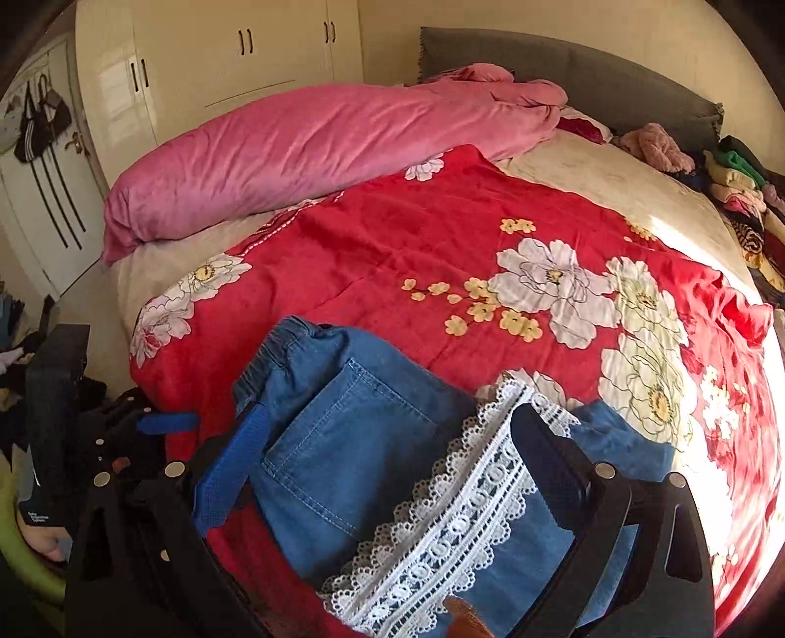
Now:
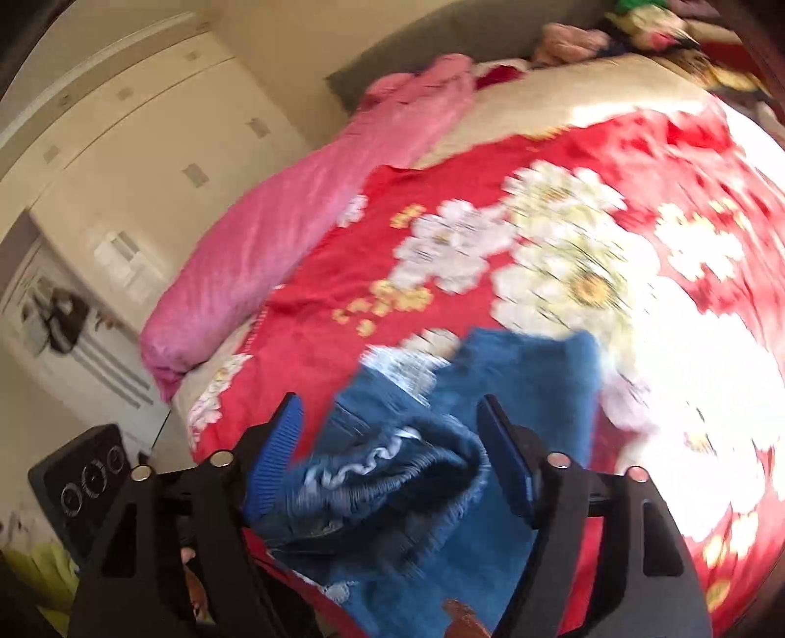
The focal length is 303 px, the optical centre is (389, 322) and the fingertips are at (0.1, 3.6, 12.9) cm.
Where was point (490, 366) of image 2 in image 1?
[612, 441]
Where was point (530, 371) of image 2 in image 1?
[636, 458]
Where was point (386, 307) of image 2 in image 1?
[483, 314]
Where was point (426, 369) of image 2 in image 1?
[562, 420]
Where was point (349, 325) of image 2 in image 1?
[428, 309]
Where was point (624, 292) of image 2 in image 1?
[677, 420]
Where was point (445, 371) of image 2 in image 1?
[577, 429]
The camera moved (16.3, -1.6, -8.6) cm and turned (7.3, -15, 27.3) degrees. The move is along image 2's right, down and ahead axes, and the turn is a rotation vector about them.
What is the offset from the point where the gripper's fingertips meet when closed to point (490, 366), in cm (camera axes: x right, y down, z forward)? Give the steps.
In image 1: (612, 441)
Lens distortion: too large to triangulate
Depth: about 19.3 cm
Right of the camera: about 6.7 cm
Down from the camera: about 2.9 cm
From the fingertips = (right, down, depth) - fingertips = (6.7, 2.9, 19.3) - (0.1, 3.6, 12.9) = (6.6, -0.7, 6.4) cm
Would closing now pinch that exact spot? no
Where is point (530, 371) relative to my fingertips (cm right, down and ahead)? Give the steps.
In image 1: (636, 458)
Lens distortion: too large to triangulate
Depth: about 17.2 cm
Right of the camera: about 8.8 cm
Down from the camera: about 3.0 cm
From the fingertips = (right, down, depth) - fingertips = (8.8, 3.0, 17.2) - (0.1, 3.6, 12.9) = (8.7, -0.6, 4.3) cm
Would closing now pinch that exact spot? no
